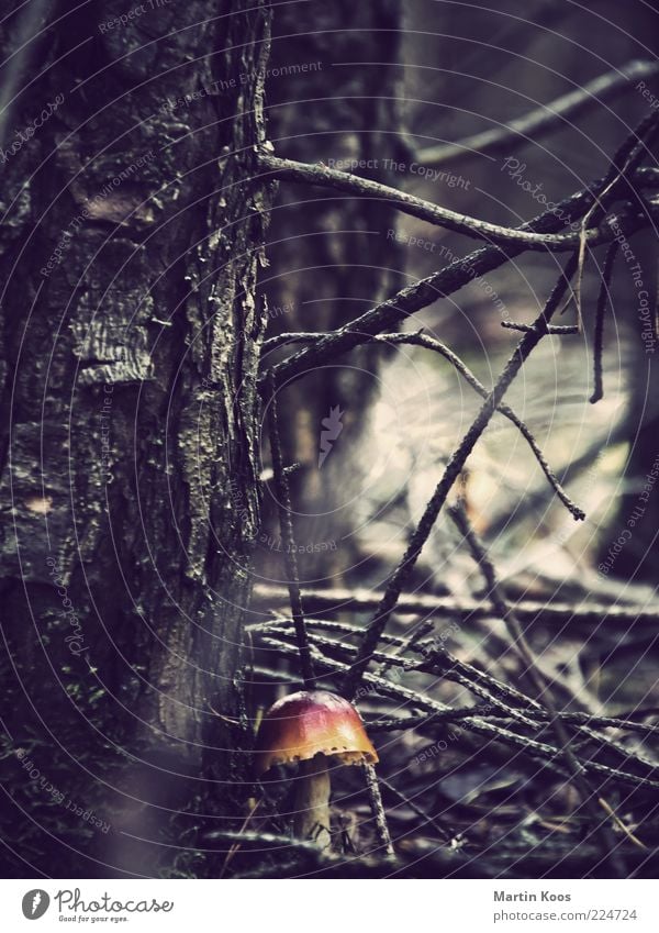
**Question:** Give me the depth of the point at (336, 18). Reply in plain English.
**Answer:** Relative to the camera, the point at (336, 18) sits at a depth of 76.7 cm.

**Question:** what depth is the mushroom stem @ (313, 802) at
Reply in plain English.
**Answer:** The mushroom stem @ (313, 802) has a depth from the camera of 52.6 cm.

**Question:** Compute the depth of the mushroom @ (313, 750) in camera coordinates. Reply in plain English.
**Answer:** The mushroom @ (313, 750) lies at roughly 50.3 cm from the camera.

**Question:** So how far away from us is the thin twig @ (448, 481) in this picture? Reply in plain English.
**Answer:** The estimated depth of the thin twig @ (448, 481) from the camera is 52.7 cm.

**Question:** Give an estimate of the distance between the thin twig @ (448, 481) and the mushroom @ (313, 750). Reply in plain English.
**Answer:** Between the thin twig @ (448, 481) and the mushroom @ (313, 750), the distance is 14.0 cm.

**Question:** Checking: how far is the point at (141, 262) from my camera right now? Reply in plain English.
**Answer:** From where the picture was taken, the point at (141, 262) is about 50.0 cm away.

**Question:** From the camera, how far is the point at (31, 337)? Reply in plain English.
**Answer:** Along the camera's viewing axis, the point at (31, 337) is 49.8 cm out.

